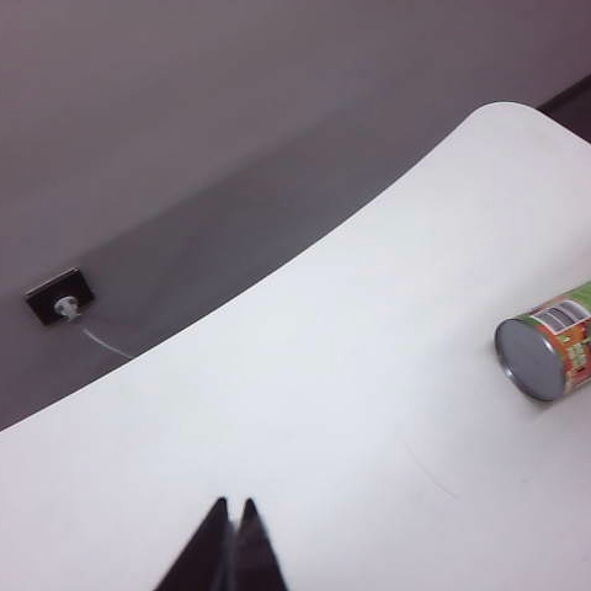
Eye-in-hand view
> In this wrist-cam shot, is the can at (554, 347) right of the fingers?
Yes
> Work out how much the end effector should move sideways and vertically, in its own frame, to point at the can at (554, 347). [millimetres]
191 right / 139 down
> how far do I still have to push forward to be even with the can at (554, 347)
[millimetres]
260
